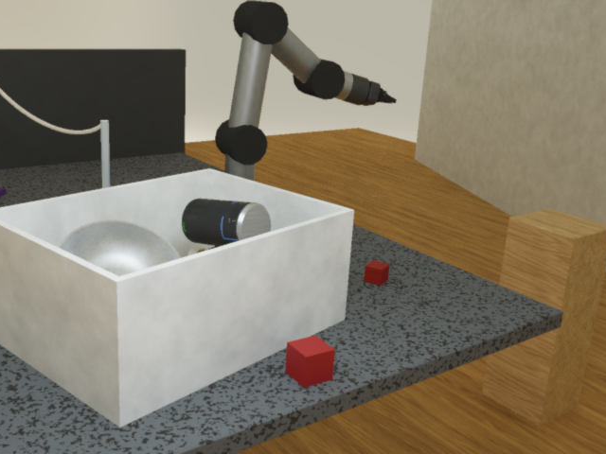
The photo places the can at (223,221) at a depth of 96.9 cm.
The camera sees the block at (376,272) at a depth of 119.4 cm.
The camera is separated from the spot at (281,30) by 144.8 cm.
